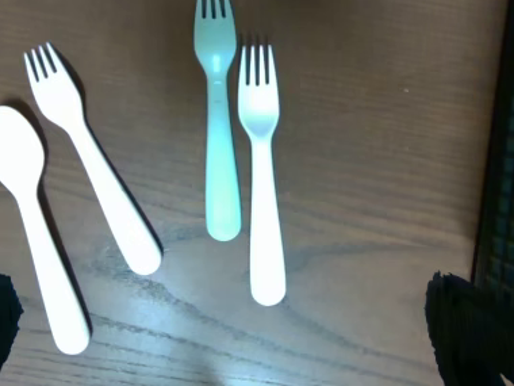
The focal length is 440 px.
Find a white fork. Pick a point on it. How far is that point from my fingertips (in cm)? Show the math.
Where the fingertips would meet: at (213, 299), depth ~ 9.5 cm
White fork: at (56, 92), depth ~ 27.2 cm
Forward = object depth - fingertip depth = 27.2 - 9.5 = 17.7 cm
Right of the fingertips ~ -9.9 cm
Down from the fingertips ~ -6.5 cm
Straight-line distance = sqrt(forward**2 + right**2 + down**2) = sqrt(17.7**2 + (-9.9)**2 + (-6.5)**2) = 21.3 cm
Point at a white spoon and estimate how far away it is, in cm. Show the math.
Location: (16, 155)
Edge pixels: (3, 106), (73, 354)
Size in the image = sqrt((73 - 3)**2 + (354 - 106)**2) = 258 px
Physical size ~ 16.1 cm
Depth = focal length * physical size / size in the image = 440 * 16.1 / 258 = 27.5 cm
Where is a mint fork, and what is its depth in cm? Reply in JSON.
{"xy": [215, 38], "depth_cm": 27.1}
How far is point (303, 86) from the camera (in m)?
0.281
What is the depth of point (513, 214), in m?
0.248
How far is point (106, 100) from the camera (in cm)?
27.9
